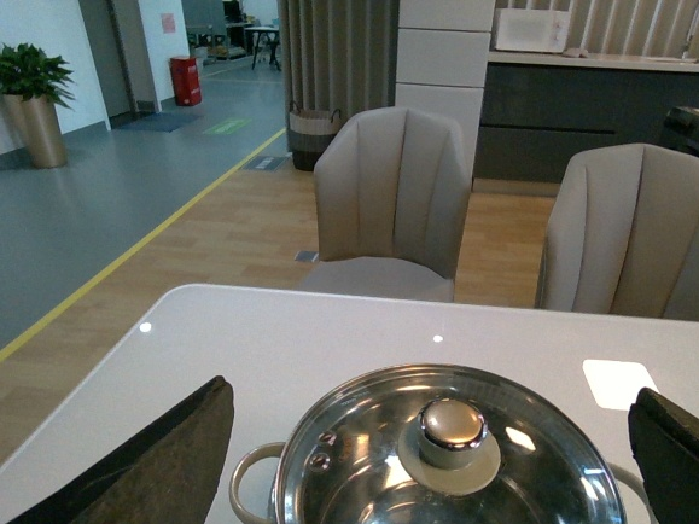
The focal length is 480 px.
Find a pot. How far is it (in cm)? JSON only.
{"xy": [427, 470], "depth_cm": 32.6}
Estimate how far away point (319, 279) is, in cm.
151.1
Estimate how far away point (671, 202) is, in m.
1.132
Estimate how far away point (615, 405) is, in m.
0.640
